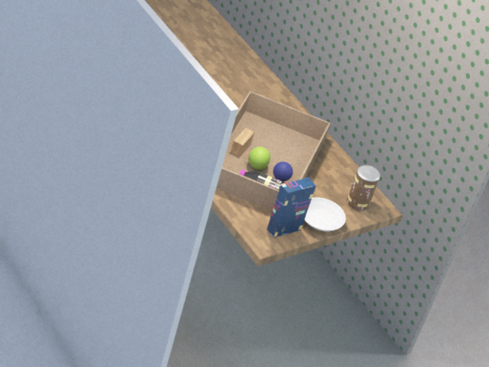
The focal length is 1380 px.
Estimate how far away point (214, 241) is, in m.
4.790
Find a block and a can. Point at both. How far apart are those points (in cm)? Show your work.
Block: at (242, 142), depth: about 397.1 cm
Can: at (363, 187), depth: about 388.0 cm
Gap across the image: about 36.2 cm
Depth gap = 397.1 - 388.0 = 9.1 cm
Straight-line distance = sqrt(gap across the image^2 + depth gap^2) = sqrt(36.2^2 + 9.1^2) = 37.3 cm
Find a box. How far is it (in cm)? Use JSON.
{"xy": [291, 207], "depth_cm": 372.3}
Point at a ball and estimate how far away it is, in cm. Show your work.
Location: (283, 171)
Edges: (276, 164), (290, 178)
Size in pixels = sqrt((290 - 276)^2 + (178 - 164)^2) = 20 px
Actual size: about 5.6 cm
Distance from the camera = focal length * actual size / size in pixels = 1380 * 5.6 / 20 = 386.4 cm
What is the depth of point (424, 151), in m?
4.271
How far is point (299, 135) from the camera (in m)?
4.132
